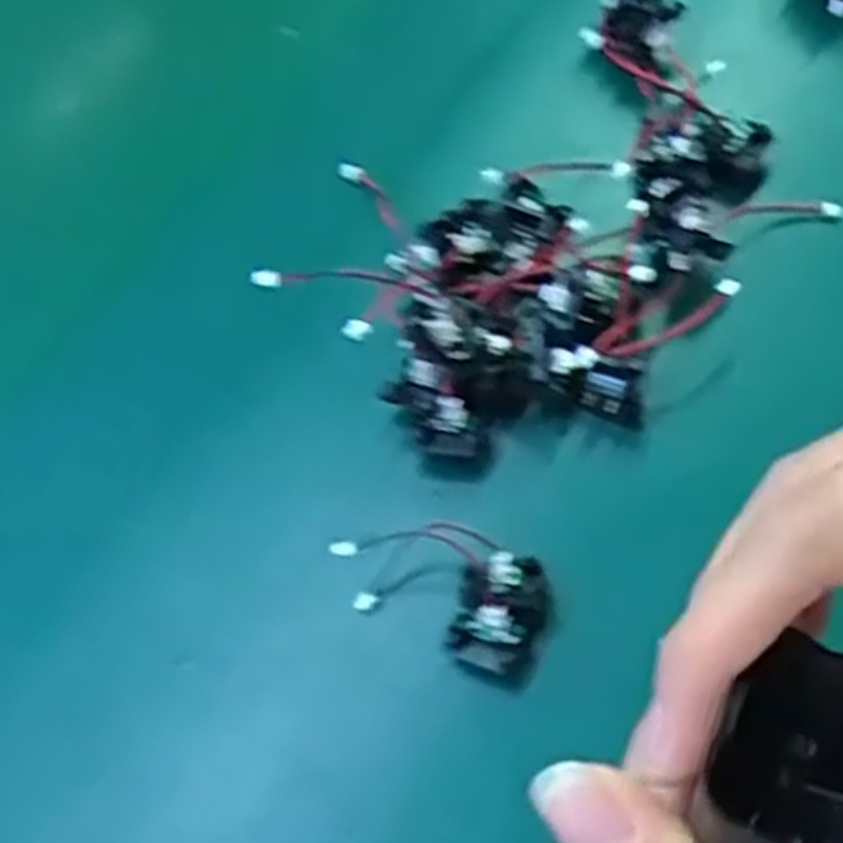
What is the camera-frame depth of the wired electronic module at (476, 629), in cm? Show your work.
Edge pixels: (329, 543), (541, 639)
Physical size across the view ≈ 6.3 cm
Size in the image = √((541 − 329)² + (639 − 543)²) = 233 px
Focal length ≈ 1170 px
Distance from the camera = focal length × physical size ÷ size in the image = 1170 × 6.3 ÷ 233 = 31.6 cm
